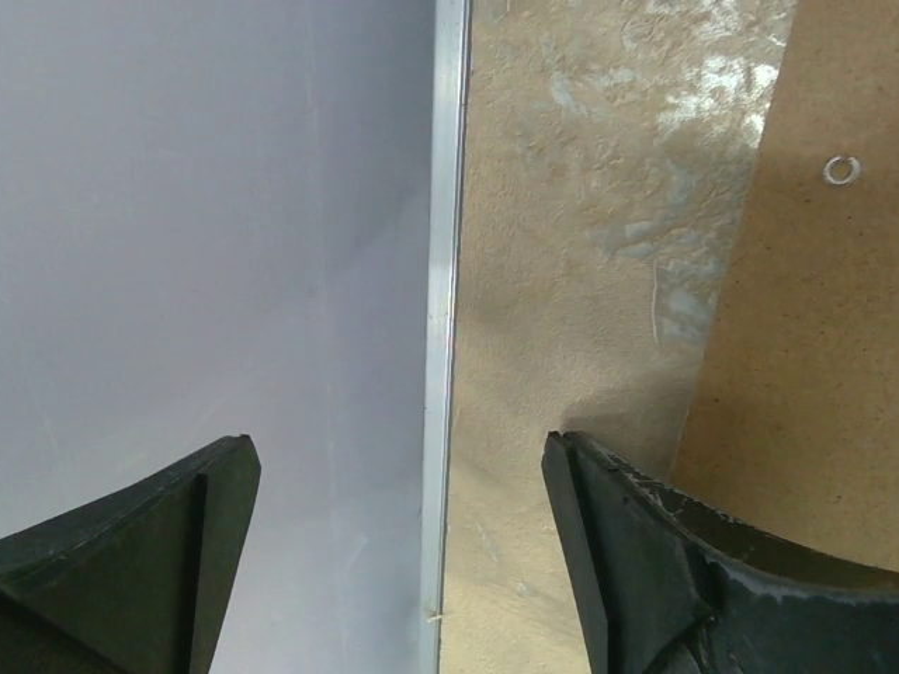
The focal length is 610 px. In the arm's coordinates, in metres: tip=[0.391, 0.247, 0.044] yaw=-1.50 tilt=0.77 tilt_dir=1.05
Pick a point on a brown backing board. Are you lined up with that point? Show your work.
Brown backing board: at (851, 438)
Spot straight below the gripper: (468, 402)
Error right in the picture ≈ 0.086 m
Error up in the picture ≈ 0.024 m, after correcting for the viewing angle (in raw pixels, the point is below the landing spot)
Picture right, in the arm's axes = (cos(yaw), sin(yaw)) = (cos(-1.50), sin(-1.50)) = (0.071, -0.997)
Picture up, in the arm's axes = (-sin(yaw), cos(yaw)) = (0.997, 0.071)
Move = error right × picture right + error up × picture up = 0.086 × (0.071, -0.997) + 0.024 × (0.997, 0.071) = (0.030, -0.084) m
New position = tip + move = (0.391, 0.247) + (0.030, -0.084) = (0.421, 0.163) m
Distance to move = √(0.030² + (-0.084)²) = 0.089 m
Lined up (within 0.02 m)? 0.089 ≥ 0.02, so no
